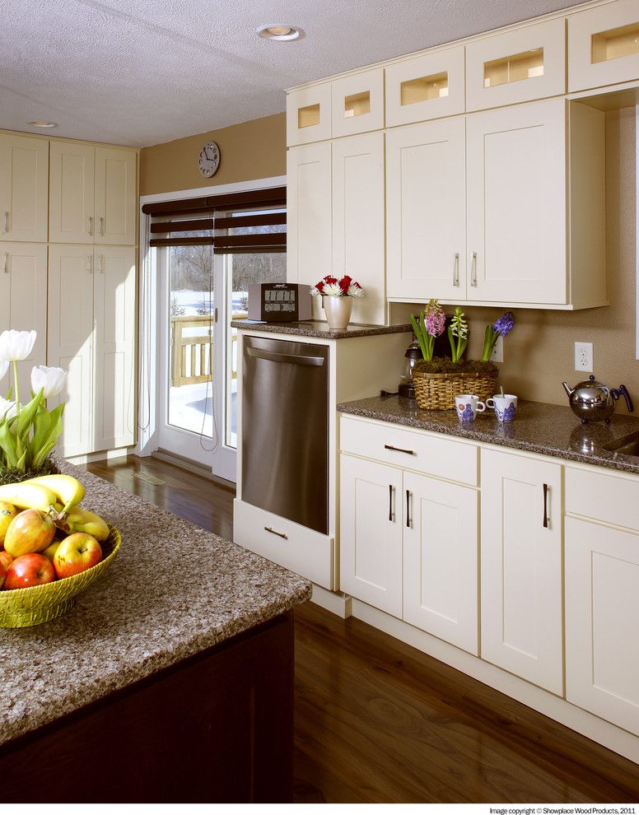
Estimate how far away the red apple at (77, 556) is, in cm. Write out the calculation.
Edges: (52, 563), (101, 546)
Real size ≈ 8.8 cm
Size in pixels = √((101 - 52)² + (563 - 546)²) = 52 px
Focal length ≈ 700 px
Depth = focal length × real size / size in pixels = 700 × 8.8 / 52 = 118.5 cm
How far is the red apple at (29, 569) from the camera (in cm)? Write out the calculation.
Edges: (4, 580), (54, 571)
Real size ≈ 8.4 cm
Size in pixels = √((54 - 4)² + (580 - 571)²) = 51 px
Depth = focal length × real size / size in pixels = 700 × 8.4 / 51 = 115.3 cm
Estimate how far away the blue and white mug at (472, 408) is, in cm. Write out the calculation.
Edges: (455, 407), (486, 407)
Real size ≈ 12.0 cm
Size in pixels = 486 - 455 = 31 px
Depth = focal length × real size / size in pixels = 700 × 12.0 / 31 = 271.0 cm
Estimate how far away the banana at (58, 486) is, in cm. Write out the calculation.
Edges: (39, 476), (77, 505)
Real size ≈ 9.2 cm
Size in pixels = √((77 - 39)² + (505 - 476)²) = 48 px
Depth = focal length × real size / size in pixels = 700 × 9.2 / 48 = 134.2 cm
